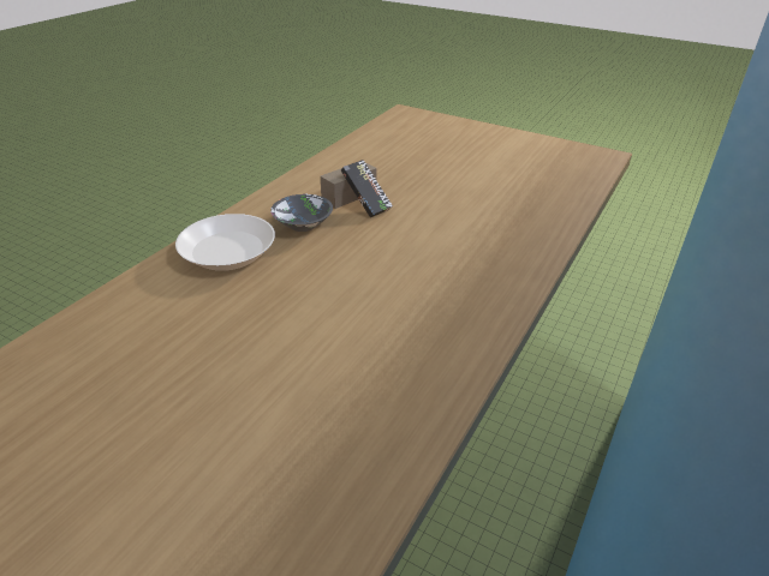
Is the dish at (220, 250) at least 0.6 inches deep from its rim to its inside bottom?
yes
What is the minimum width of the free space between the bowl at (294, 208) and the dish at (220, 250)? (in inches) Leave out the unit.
0.5
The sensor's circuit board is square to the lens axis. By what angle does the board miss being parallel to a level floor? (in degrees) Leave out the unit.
53
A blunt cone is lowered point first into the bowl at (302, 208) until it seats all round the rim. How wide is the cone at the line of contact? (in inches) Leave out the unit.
3.6
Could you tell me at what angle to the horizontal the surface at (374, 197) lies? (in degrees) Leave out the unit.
37
